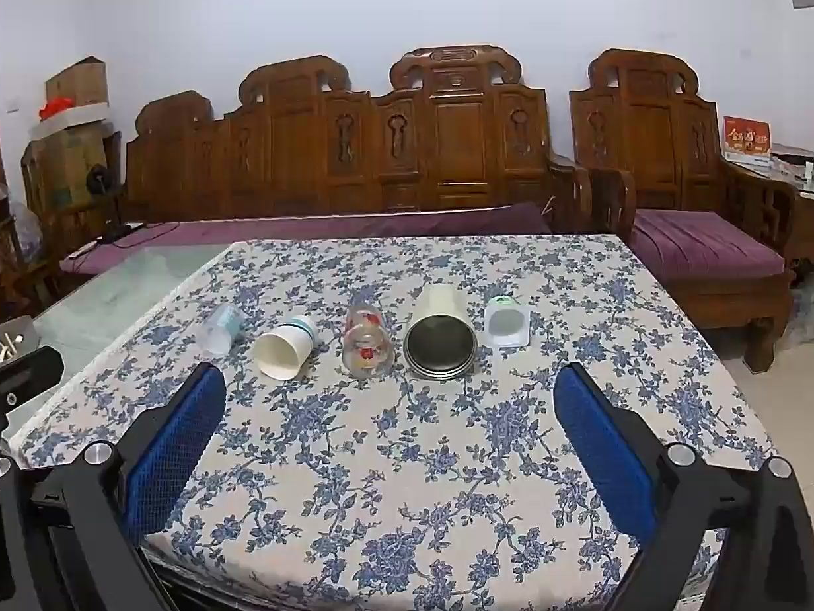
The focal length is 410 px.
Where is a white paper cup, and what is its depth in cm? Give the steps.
Location: (285, 348)
Edge pixels: (270, 331), (304, 364)
Size in the image = √((304 - 270)² + (364 - 331)²) = 47 px
Real size ≈ 6.0 cm
Distance = focal length · real size / size in the image = 410 · 6.0 / 47 = 52.3 cm
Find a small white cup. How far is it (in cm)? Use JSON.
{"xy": [506, 323], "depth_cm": 52.8}
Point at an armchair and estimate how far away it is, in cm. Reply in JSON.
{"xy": [690, 206], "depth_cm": 132.0}
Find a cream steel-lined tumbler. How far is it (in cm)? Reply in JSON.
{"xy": [440, 335], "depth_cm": 49.8}
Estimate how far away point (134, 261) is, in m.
1.022
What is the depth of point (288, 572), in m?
0.255
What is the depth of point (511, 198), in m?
1.506
